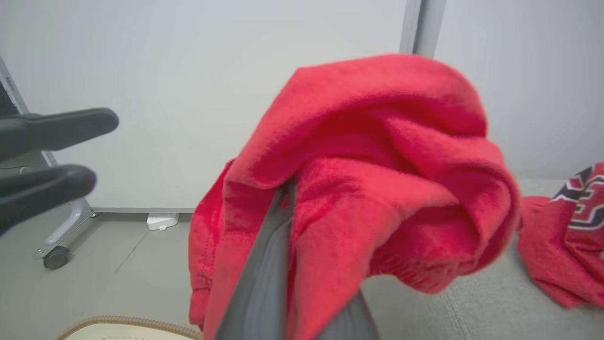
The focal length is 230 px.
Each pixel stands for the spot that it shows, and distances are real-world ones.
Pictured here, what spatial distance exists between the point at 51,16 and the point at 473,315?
88.7 cm

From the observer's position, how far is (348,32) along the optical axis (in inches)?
18.88

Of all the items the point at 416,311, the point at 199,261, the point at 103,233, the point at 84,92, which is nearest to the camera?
the point at 199,261

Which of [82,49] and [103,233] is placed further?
[103,233]

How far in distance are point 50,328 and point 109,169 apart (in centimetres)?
41.3

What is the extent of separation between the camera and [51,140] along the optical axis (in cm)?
8.3

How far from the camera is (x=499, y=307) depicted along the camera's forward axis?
19.6 centimetres

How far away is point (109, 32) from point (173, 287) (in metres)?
0.623

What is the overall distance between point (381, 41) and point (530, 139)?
49.0 centimetres

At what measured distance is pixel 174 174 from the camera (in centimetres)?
67.1

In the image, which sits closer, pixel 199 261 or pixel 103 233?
pixel 199 261

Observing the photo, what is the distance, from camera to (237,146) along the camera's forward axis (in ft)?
2.028

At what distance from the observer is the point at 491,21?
1.501ft

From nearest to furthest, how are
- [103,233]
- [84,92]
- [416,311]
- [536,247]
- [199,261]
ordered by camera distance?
[199,261]
[536,247]
[416,311]
[84,92]
[103,233]

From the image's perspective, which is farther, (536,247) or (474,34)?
(474,34)

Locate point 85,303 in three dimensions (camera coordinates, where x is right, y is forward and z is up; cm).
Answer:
(-53.8, 54.7, -34.1)

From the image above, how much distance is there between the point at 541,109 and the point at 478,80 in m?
0.198

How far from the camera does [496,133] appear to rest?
58.5 centimetres

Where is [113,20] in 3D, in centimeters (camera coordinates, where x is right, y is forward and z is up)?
(-40.1, 47.3, 31.7)

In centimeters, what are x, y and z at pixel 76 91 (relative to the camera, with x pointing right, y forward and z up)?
(-56.0, 55.1, 19.1)

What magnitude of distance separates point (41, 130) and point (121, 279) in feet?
2.396

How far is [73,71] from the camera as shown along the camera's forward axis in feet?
1.724

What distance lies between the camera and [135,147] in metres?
0.628
